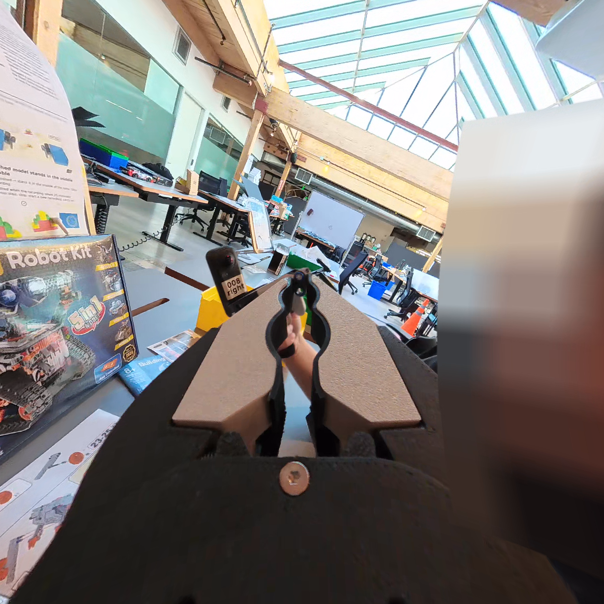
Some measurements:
which is nearer, the surface at (360, 1) or the surface at (356, 356)
(A) the surface at (360, 1) (B) the surface at (356, 356)
B
How far is the surface at (86, 246) from me, looking through this camera?
(A) 36.4cm (B) 64.3cm (C) 113.5cm
A
Checking: how far is the surface at (360, 1) from the surface at (36, 136)?
(A) 321.7cm (B) 661.1cm
B
Along the viewing direction, how far away is the surface at (36, 136)?
(A) 35.2cm (B) 19.1cm
A
How far back from the lens is the surface at (195, 241)?
(A) 407.9cm (B) 180.3cm (C) 119.9cm (D) 271.2cm
A
Is the surface at (420, 310) further back in the scene than the surface at (365, 370)?
(A) No (B) Yes
B
Give the 3D distance separating the surface at (86, 246) and the surface at (195, 241).
(A) 264.9cm (B) 407.0cm
B
